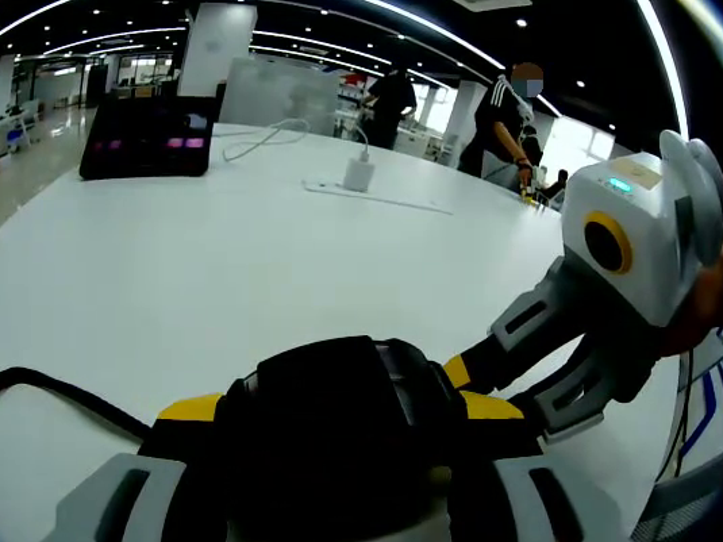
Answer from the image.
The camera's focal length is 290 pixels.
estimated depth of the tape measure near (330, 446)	6.5 centimetres
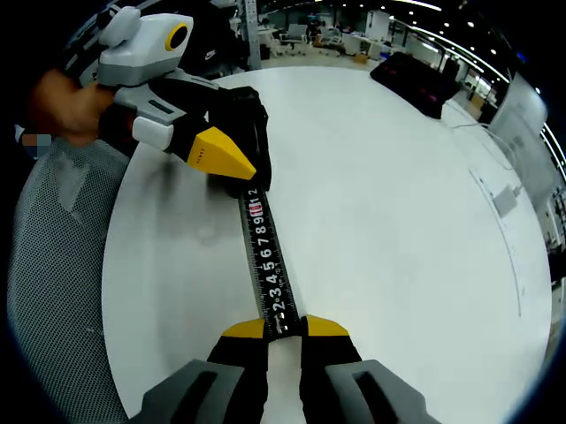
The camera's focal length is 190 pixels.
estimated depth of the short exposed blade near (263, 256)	12.2 centimetres
